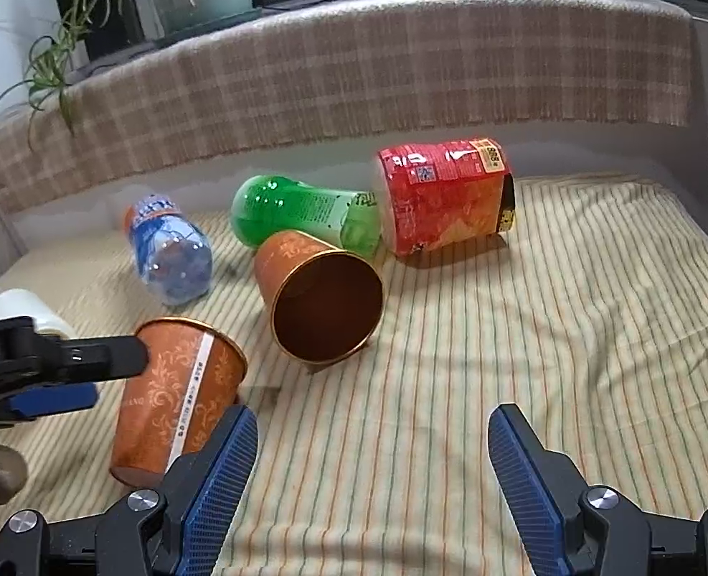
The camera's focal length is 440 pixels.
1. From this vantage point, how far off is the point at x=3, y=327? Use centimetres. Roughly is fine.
12 cm
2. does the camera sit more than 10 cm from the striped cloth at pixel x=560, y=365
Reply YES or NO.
YES
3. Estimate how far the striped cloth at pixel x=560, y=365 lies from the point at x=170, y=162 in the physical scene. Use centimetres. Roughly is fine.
45 cm
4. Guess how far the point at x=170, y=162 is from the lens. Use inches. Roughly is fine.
18 in
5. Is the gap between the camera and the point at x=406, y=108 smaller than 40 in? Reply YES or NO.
YES
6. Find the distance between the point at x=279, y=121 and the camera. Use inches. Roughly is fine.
17 in
